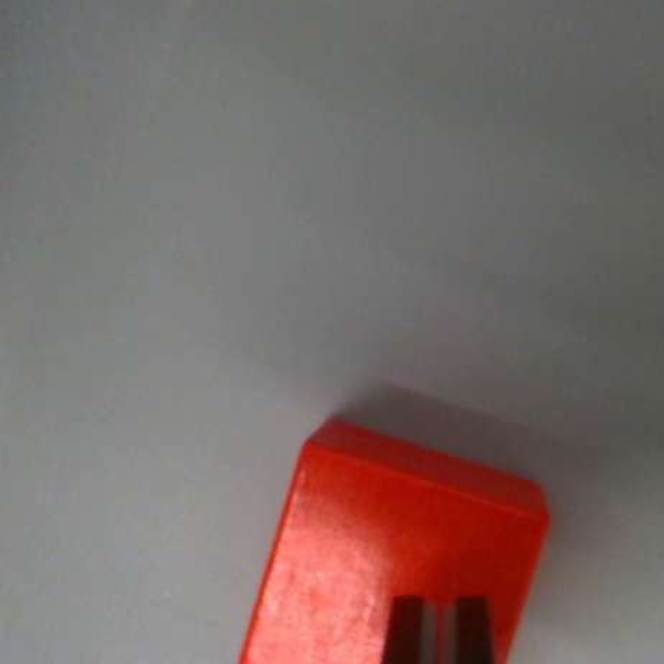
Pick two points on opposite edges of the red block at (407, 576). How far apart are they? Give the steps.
Real size ≈ 4.3 cm
Endpoints: (277, 538), (521, 610)
Apparent size = sqrt((521 - 277)^2 + (610 - 538)^2) = 254 px
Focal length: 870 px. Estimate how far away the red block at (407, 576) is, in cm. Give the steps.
Distance from the camera = focal length * real size / apparent size = 870 * 4.3 / 254 = 14.7 cm
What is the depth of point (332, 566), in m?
0.151
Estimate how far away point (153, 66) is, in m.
0.167
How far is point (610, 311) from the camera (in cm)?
16.6
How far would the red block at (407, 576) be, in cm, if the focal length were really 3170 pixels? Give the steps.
Distance from the camera = focal length * real size / apparent size = 3170 * 4.3 / 254 = 53.7 cm
